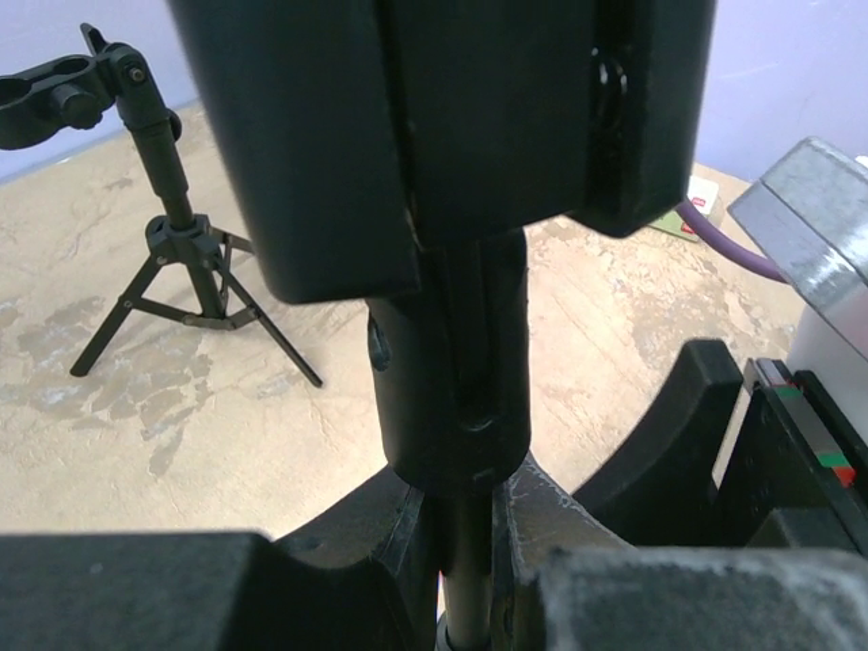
Q1. How far away is the small tripod stand at pixel x=40, y=101 from the hand's fingertips in centimetres?
A1. 25.1cm

